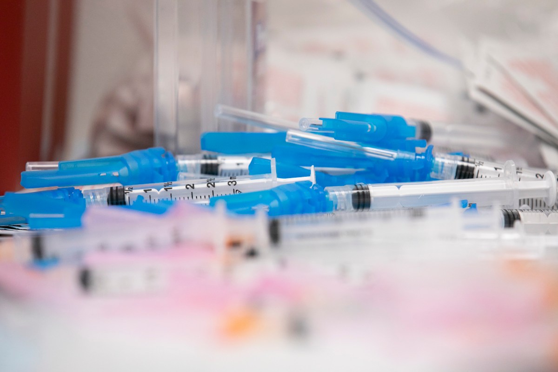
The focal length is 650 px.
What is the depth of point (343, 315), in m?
0.165
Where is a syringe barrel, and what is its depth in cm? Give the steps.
Pixel: (214, 164)
Opposite edges: (176, 162), (249, 165)
Size in pixels = √((249 − 176)² + (165 − 162)²) = 73 px
Actual size ≈ 3.1 cm
Distance from the camera = focal length × actual size / size in pixels = 650 × 3.1 / 73 = 27.6 cm
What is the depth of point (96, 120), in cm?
32.4
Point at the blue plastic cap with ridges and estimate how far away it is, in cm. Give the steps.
Pixel: (108, 170)
Opposite edges: (21, 179), (175, 164)
Size in pixels = √((175 − 21)² + (179 − 164)²) = 155 px
Actual size ≈ 5.9 cm
Distance from the camera = focal length × actual size / size in pixels = 650 × 5.9 / 155 = 24.7 cm
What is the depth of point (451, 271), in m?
0.172
